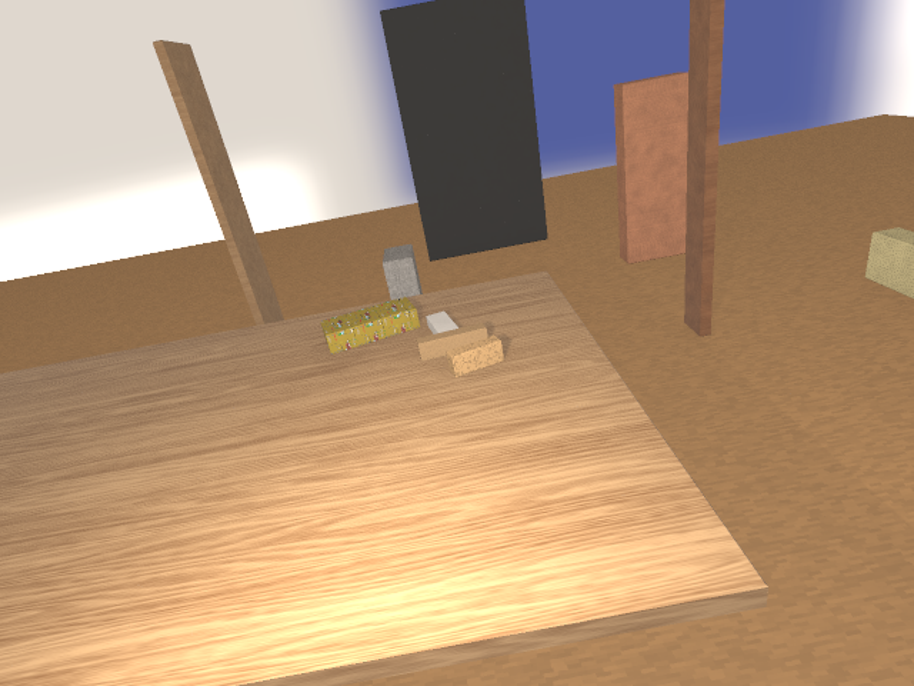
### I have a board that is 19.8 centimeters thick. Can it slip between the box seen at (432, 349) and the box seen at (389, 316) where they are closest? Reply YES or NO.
NO

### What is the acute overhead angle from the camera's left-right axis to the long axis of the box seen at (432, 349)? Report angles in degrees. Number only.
11

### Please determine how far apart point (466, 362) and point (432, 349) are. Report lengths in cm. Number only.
9.1

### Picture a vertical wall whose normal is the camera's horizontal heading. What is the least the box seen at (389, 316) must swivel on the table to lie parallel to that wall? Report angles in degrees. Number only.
20

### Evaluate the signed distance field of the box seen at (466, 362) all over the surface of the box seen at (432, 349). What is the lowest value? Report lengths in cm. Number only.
4.2

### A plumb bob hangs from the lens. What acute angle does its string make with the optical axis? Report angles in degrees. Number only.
64

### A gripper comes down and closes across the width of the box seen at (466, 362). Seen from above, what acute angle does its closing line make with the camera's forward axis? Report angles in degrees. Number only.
22

